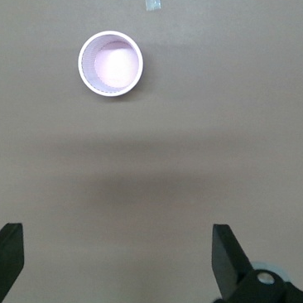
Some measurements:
| range to the pale pink cup at pixel x=110, y=62 from gripper tips (centimeters) | 40.1 |
